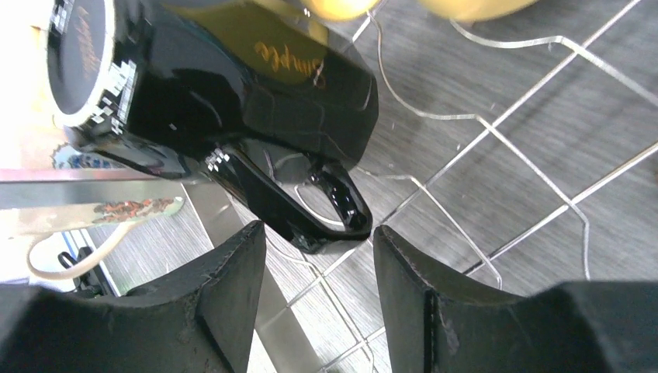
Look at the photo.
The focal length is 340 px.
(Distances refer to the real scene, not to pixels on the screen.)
Question: what is distance between the point at 479,50 and the point at 472,145
No need to be exact.
Answer: about 5 centimetres

Question: Length of the straight line joining the point at 238,61 and the point at 657,172? No need to be exact.
Answer: about 18 centimetres

Question: Please report the distance between the lens and the point at 479,50. No need to be exact.
Answer: about 18 centimetres

Question: Is the point at 657,172 or is the point at 238,61 the farther one from the camera?
Answer: the point at 657,172

Question: If you stretched a string from the point at 558,123 straight to the point at 541,263, how long would it be? No need to be exact.
Answer: about 7 centimetres

